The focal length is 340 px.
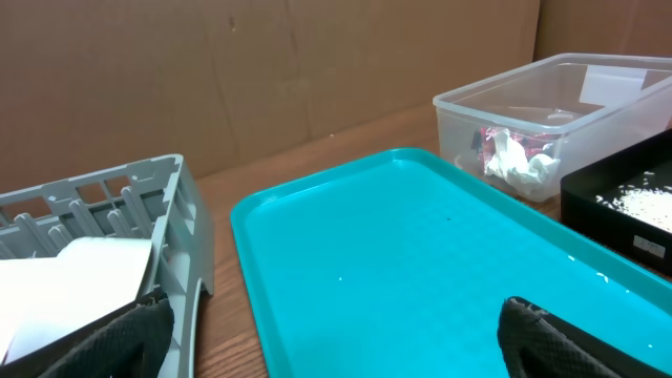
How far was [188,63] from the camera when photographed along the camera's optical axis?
0.524m

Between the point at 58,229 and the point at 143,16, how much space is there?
1.037ft

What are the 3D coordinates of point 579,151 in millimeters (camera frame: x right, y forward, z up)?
(274, 383, 43)

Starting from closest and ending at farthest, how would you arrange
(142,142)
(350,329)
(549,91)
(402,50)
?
1. (350,329)
2. (142,142)
3. (549,91)
4. (402,50)

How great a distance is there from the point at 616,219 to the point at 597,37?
2.452 ft

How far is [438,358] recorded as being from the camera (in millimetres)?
251

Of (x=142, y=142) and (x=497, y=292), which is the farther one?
(x=142, y=142)

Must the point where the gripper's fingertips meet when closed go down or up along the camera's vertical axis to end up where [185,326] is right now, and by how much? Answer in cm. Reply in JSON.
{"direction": "down", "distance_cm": 6.5}

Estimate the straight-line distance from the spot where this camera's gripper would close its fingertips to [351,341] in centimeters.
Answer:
20.1

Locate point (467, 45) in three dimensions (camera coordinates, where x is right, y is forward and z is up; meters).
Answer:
(0.302, 0.785, 0.334)

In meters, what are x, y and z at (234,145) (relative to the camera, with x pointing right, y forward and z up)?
(-0.182, 0.607, 0.079)

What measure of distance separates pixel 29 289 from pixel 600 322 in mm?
386

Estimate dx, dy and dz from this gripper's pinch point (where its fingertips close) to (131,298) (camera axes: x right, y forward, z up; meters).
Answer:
(-0.119, 0.102, -0.030)

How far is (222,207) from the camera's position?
49.8cm

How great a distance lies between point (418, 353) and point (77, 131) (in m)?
0.536

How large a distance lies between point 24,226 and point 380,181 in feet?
1.447

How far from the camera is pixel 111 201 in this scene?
43.2 cm

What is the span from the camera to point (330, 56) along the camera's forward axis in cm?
63.2

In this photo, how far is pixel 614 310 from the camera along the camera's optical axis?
0.265m

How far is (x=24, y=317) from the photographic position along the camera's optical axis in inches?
7.28

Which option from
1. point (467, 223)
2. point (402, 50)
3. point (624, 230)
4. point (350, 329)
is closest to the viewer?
point (350, 329)

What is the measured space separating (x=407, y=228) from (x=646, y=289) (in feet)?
0.684

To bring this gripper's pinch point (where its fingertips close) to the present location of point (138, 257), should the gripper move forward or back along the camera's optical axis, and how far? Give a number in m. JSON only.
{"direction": "forward", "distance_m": 0.126}

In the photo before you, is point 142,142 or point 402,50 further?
point 402,50

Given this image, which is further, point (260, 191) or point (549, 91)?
point (549, 91)

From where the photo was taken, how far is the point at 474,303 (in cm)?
28.8

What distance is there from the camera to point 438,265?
33.4 cm
